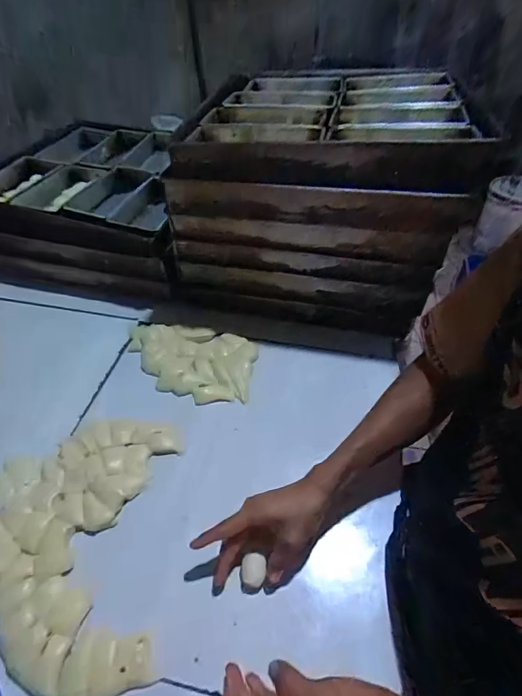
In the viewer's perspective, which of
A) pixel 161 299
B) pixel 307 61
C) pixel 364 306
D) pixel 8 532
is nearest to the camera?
pixel 8 532

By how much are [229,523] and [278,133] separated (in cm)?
57.7

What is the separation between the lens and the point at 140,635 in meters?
0.407

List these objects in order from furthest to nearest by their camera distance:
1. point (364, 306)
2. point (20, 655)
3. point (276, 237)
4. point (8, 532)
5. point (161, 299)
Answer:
point (161, 299) > point (364, 306) > point (276, 237) > point (8, 532) > point (20, 655)

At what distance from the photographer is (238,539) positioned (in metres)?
0.426

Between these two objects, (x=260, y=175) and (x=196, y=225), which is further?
(x=196, y=225)

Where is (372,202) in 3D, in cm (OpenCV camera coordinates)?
(15.6, -20.3, 53.6)

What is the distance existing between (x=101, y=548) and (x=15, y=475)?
17.6cm

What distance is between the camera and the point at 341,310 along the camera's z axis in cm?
72.3

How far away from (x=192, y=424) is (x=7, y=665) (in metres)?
0.333

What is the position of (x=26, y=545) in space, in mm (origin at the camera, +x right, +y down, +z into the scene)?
(-292, 246, 477)

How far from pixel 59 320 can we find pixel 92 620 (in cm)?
56.2

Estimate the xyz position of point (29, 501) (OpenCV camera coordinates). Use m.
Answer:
(-0.312, 0.208, 0.519)

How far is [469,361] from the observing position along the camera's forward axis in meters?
0.434

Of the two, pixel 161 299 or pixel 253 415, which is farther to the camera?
pixel 161 299

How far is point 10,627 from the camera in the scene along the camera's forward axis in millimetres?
418

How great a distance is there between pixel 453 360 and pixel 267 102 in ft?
2.010

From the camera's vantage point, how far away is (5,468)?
545mm

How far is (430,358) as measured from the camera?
453 mm

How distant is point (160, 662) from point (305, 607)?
162 millimetres

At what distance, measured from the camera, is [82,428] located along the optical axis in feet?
1.941

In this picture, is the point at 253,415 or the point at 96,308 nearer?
the point at 253,415

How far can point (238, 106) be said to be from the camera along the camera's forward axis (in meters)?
0.712
